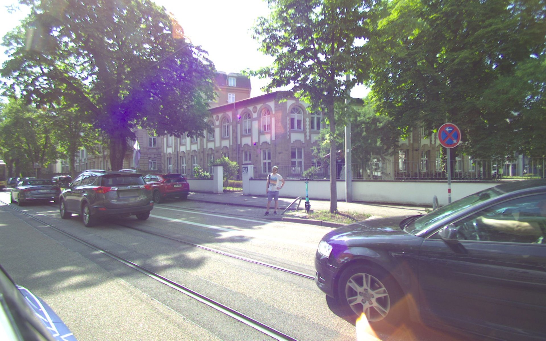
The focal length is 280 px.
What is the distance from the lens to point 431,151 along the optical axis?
29.6 metres

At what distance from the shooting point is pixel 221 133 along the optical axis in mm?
29217

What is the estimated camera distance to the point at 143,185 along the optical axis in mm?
8473

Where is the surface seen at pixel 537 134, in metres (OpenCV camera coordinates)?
(16.04, -2.02, 16.94)

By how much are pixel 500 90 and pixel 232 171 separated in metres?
16.1

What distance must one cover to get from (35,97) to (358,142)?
23.7 metres

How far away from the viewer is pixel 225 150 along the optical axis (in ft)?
93.6

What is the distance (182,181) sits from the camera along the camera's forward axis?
1597cm

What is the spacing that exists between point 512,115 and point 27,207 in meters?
26.4

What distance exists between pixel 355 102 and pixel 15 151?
194 ft

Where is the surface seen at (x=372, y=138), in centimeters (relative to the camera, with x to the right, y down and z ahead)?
(656, -191, 1801)

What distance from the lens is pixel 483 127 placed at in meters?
16.7

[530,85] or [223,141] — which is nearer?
[530,85]

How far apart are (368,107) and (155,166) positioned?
36.5 metres

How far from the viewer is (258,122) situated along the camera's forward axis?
25500mm

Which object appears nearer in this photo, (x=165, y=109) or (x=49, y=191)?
(x=49, y=191)

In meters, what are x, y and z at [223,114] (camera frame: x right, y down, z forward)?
(-4.63, -5.39, 28.80)

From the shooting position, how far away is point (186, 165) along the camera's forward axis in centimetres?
3328

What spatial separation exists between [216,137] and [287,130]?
29.4 ft

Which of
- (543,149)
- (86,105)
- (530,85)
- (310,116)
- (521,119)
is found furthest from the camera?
(310,116)

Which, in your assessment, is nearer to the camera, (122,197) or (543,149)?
(122,197)

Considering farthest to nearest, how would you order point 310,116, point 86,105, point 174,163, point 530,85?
1. point 174,163
2. point 310,116
3. point 86,105
4. point 530,85

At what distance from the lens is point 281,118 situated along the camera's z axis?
77.7 ft
